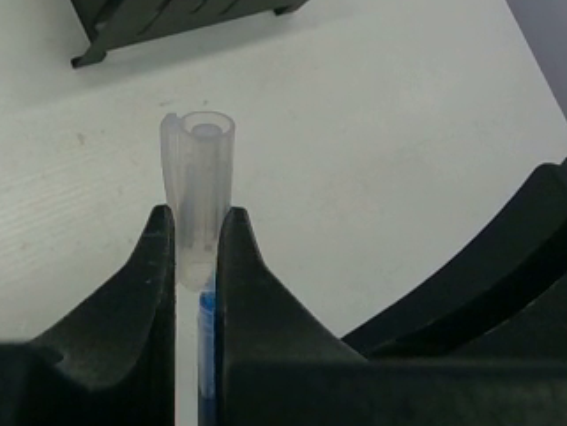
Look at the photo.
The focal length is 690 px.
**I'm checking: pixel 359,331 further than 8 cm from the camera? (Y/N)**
Y

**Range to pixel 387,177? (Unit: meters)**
approx. 0.529 m

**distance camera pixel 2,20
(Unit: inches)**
approx. 15.4 in

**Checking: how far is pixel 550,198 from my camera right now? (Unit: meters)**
approx. 0.176 m

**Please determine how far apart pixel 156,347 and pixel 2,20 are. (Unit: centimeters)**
approx. 36.0 cm

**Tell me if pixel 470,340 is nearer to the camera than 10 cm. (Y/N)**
N

